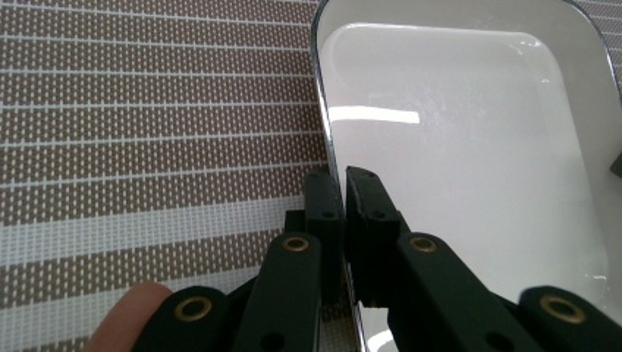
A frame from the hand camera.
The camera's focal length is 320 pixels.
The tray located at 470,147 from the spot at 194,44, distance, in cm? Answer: about 12 cm
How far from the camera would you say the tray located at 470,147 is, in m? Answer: about 0.14 m
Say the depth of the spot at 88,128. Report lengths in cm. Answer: about 11 cm
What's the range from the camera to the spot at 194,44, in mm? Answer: about 124 mm
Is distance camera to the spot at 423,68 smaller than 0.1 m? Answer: nope
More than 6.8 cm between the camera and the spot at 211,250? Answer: yep
